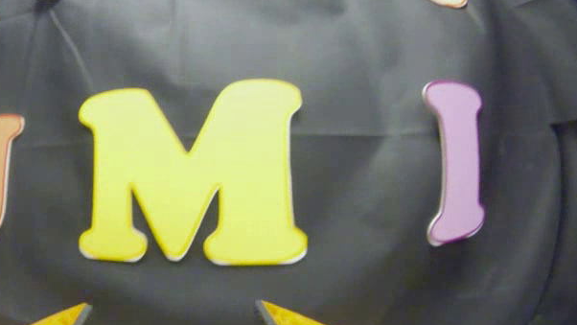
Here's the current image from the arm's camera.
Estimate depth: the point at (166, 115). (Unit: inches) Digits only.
16.0
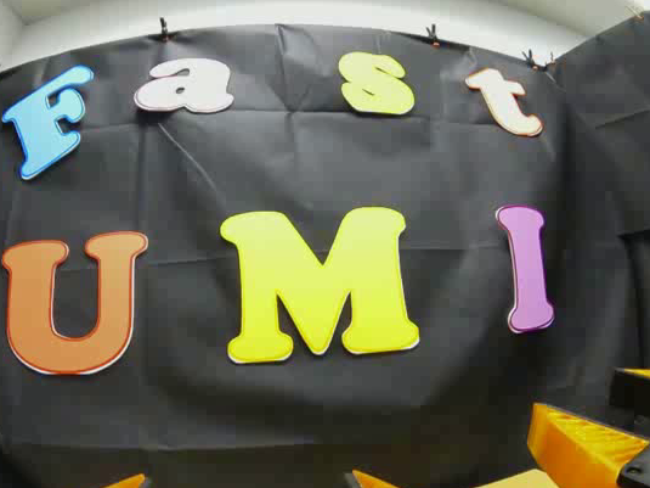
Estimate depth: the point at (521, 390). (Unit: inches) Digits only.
25.9
